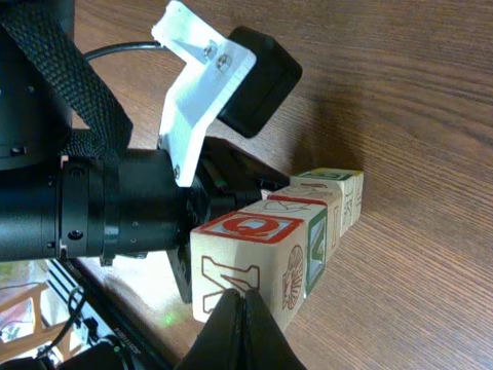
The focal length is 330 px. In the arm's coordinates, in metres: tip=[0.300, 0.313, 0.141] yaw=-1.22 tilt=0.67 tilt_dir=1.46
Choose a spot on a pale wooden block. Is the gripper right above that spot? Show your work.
Pale wooden block: at (249, 245)
Spot straight below the gripper: (378, 211)
Error right in the picture ≈ 0.000 m
Error up in the picture ≈ 0.018 m (measured in the arm's xy plane; from this camera angle, the point appears below the landing spot)
Picture right, in the arm's axes = (cos(yaw), sin(yaw)) = (cos(-1.22), sin(-1.22)) = (0.344, -0.939)
Picture up, in the arm's axes = (-sin(yaw), cos(yaw)) = (0.939, 0.344)
Move = error right × picture right + error up × picture up = 0.000 × (0.344, -0.939) + 0.018 × (0.939, 0.344) = (0.017, 0.006) m
Target = tip + move = (0.300, 0.313) + (0.017, 0.006) = (0.317, 0.319) m
Distance to move = √(0.017² + 0.006²) = 0.018 m
Lined up (within 0.02 m)? 0.018 < 0.02, so yes
